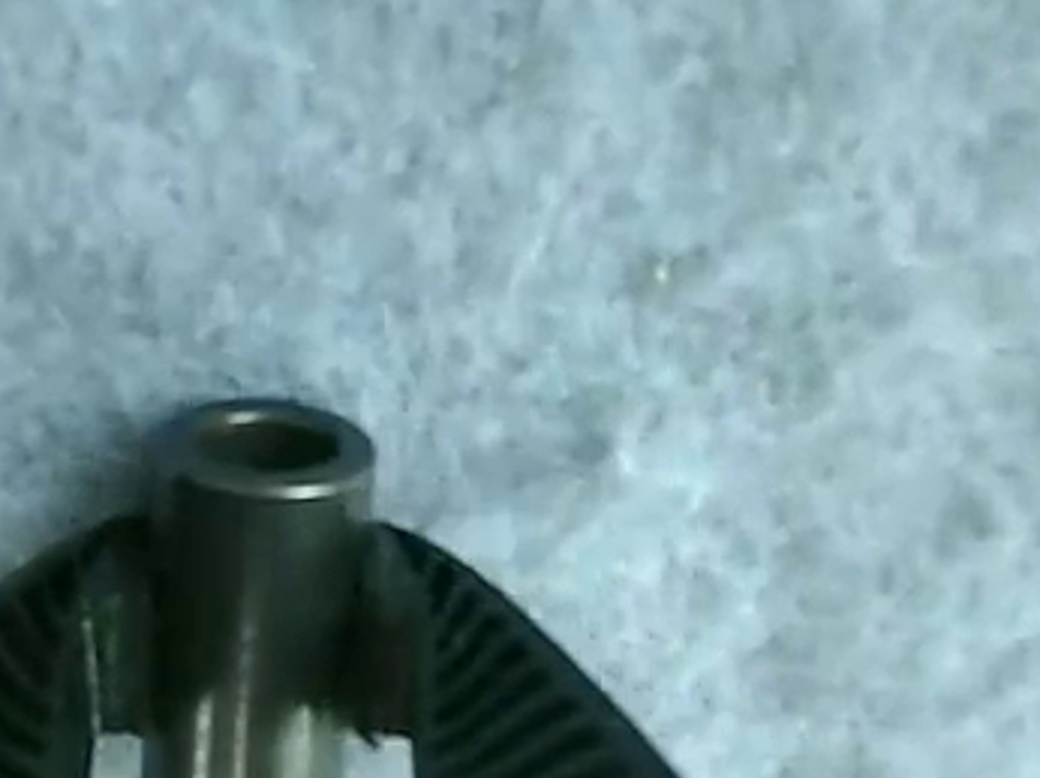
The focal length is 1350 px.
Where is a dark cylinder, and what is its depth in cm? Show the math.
Location: (260, 503)
Opposite edges: (152, 623), (348, 628)
Size in the image = sqrt((348 - 152)^2 + (628 - 623)^2) = 196 px
Real size ≈ 1.5 cm
Depth = focal length * real size / size in the image = 1350 * 1.5 / 196 = 10.3 cm
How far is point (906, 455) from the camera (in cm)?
11.6
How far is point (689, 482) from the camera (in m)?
0.117
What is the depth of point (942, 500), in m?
0.118
